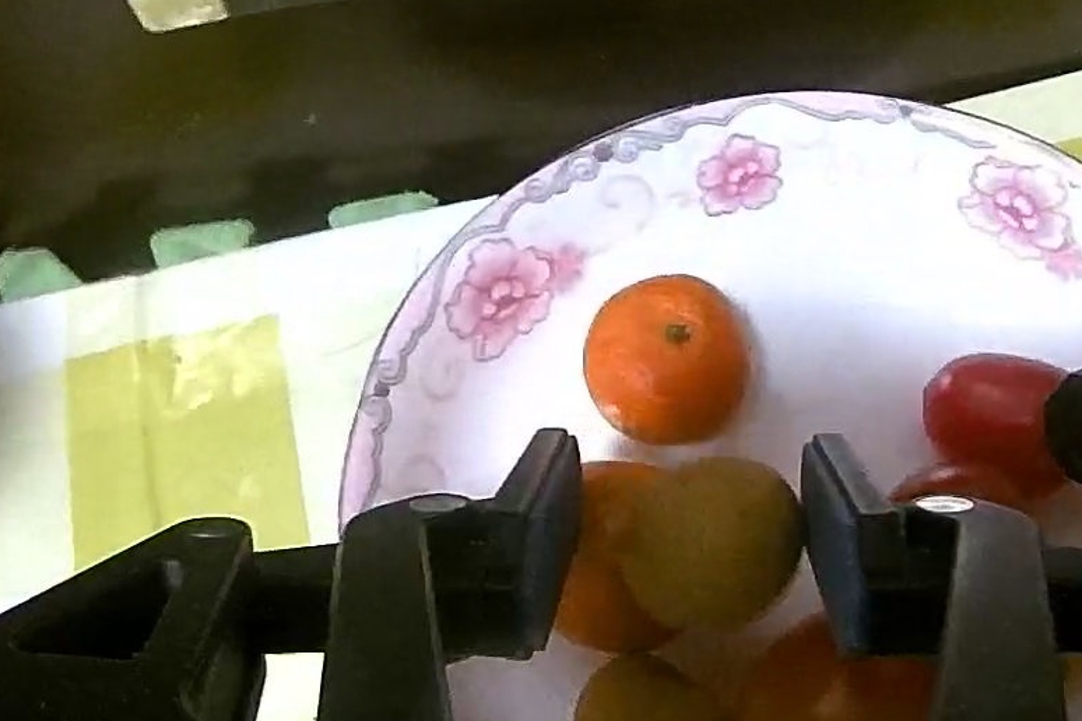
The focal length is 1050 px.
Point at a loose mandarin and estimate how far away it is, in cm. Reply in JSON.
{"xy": [666, 359], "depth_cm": 19.5}
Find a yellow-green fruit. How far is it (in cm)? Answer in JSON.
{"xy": [712, 545], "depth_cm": 15.4}
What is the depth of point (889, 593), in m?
0.10
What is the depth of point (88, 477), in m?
0.20
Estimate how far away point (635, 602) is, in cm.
16.3
